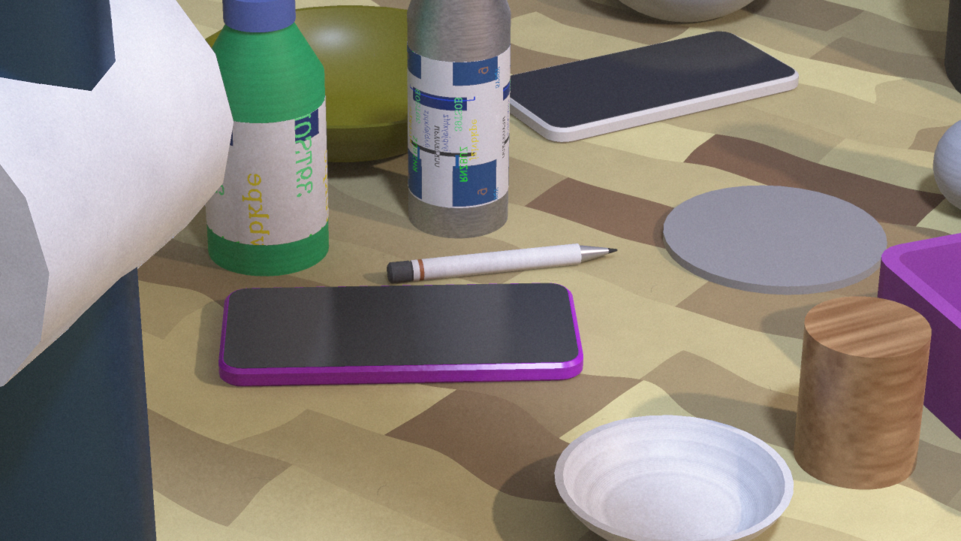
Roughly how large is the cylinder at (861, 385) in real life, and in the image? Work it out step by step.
Physical size ≈ 7.1 cm
Edges: (850, 488), (871, 296)
Size in the image = sqrt((871 - 850)^2 + (488 - 296)^2) = 193 px
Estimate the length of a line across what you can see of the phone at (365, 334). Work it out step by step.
Physical size ≈ 14.3 cm
Edges: (221, 337), (578, 330)
Size in the image = sqrt((578 - 221)^2 + (337 - 330)^2) = 357 px
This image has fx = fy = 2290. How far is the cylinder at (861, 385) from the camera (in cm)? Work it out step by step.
Distance from the camera = focal length * physical size / size in the image = 2290 * 7.1 / 193 = 84.2 cm
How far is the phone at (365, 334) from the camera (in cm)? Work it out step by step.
Distance from the camera = focal length * physical size / size in the image = 2290 * 14.3 / 357 = 91.7 cm
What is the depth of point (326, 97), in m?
1.135
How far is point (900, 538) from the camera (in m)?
0.807
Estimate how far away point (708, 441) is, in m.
0.839
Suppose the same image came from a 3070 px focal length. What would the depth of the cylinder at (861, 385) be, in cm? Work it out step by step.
Distance from the camera = focal length * physical size / size in the image = 3070 * 7.1 / 193 = 112.9 cm
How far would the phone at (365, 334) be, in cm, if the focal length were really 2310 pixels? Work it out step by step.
Distance from the camera = focal length * physical size / size in the image = 2310 * 14.3 / 357 = 92.5 cm
